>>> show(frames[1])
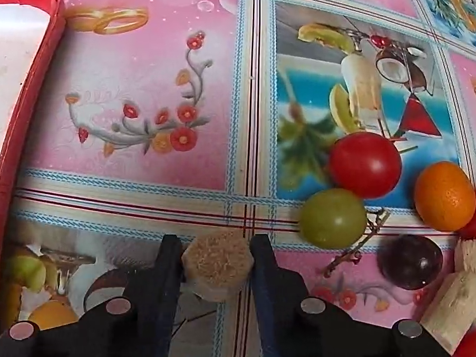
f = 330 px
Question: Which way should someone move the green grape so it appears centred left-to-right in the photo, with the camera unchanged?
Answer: left

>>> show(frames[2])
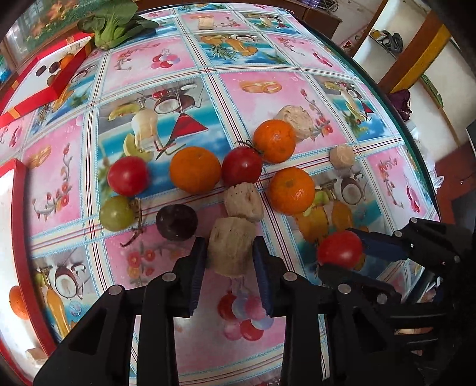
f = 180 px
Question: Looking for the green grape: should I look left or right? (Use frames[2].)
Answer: left

